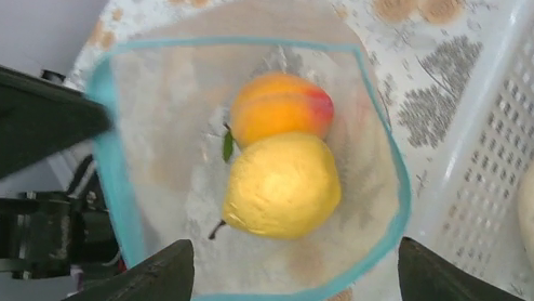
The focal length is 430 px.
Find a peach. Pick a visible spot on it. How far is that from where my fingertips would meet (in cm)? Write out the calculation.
Where the fingertips would meet: at (295, 250), depth ≈ 14.9 cm
Peach: at (279, 103), depth ≈ 30.1 cm
Forward = object depth − fingertip depth = 30.1 − 14.9 = 15.2 cm
Right of the fingertips ≈ -1.3 cm
Down from the fingertips ≈ -8.4 cm
Distance = √(forward² + right² + down²) = √(15.2² + (-1.3)² + (-8.4)²) = 17.4 cm
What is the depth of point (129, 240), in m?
0.20
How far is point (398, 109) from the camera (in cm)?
34.5
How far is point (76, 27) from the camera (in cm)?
61.0
